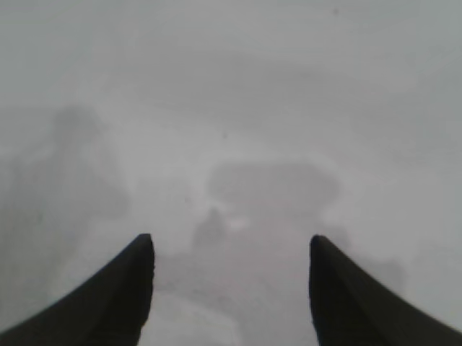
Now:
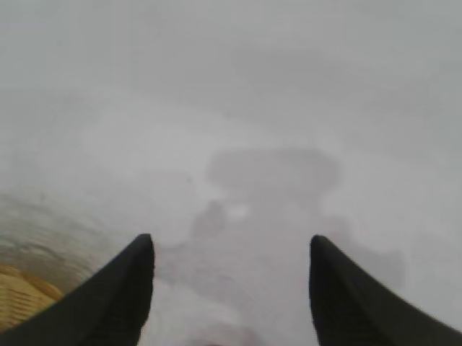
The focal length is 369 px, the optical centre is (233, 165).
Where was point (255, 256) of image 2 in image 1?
[253, 266]
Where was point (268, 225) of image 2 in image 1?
[266, 235]
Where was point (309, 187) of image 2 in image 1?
[307, 195]
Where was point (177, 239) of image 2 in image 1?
[175, 249]
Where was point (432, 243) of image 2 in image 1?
[431, 251]
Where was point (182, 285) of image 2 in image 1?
[180, 296]
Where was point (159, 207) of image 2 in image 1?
[156, 217]
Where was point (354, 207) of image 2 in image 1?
[353, 215]
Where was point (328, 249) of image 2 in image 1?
on the gripper
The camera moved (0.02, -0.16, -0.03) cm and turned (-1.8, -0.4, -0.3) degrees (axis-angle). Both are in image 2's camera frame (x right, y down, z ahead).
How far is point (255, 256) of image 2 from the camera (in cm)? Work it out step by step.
In image 1: (253, 266)
Lens distortion: small
Without the rotation = (253, 266) rotated by (1.8, 0.4, 0.3) degrees = (255, 254)
Shift in y = 254 - 256 = -2 px, too small to triangulate
Depth ≈ 23.3 cm
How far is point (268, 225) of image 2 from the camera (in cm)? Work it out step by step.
In image 1: (266, 235)
Lens distortion: small
Without the rotation = (266, 235) rotated by (1.8, 0.4, 0.3) degrees = (268, 223)
Shift in y = 223 - 225 = -2 px, too small to triangulate
Depth ≈ 23.4 cm
